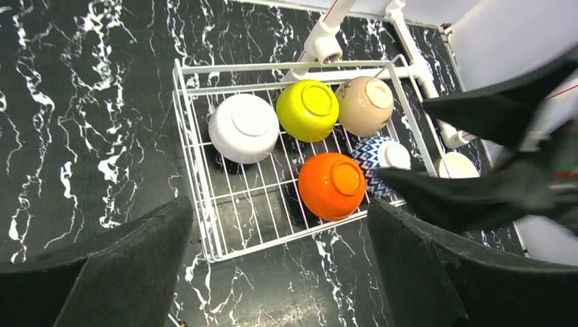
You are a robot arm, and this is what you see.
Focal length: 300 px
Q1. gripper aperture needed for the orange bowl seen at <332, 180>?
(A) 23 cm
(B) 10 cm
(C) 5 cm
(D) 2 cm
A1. B

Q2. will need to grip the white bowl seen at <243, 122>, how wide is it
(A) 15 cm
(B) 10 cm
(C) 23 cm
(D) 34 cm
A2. B

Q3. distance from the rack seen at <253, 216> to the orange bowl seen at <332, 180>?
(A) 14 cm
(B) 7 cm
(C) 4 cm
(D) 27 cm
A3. A

